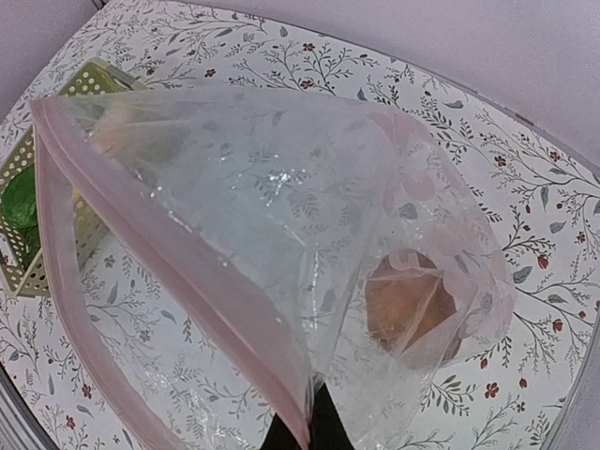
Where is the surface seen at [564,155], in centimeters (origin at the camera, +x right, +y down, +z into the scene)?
(34.8, -9.0, 31.6)

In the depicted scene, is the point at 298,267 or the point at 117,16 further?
the point at 117,16

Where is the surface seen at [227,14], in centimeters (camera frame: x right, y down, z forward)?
(-12.8, -36.1, 46.3)

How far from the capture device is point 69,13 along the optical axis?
544mm

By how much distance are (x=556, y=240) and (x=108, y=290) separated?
531mm

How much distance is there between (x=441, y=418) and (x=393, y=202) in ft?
0.72

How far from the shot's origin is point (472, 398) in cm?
25.2

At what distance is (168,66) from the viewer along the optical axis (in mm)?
436

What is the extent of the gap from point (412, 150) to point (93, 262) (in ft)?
1.33

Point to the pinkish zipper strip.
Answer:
(170,244)

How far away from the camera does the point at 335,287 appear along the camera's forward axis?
0.874 feet

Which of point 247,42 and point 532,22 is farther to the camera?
point 247,42

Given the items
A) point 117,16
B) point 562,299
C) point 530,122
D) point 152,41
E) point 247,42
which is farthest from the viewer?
point 117,16

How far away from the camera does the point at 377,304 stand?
10.72 inches

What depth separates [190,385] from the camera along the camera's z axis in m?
0.29

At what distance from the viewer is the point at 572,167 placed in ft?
1.02

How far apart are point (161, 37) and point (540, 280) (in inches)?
26.47

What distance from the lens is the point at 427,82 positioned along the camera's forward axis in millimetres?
369
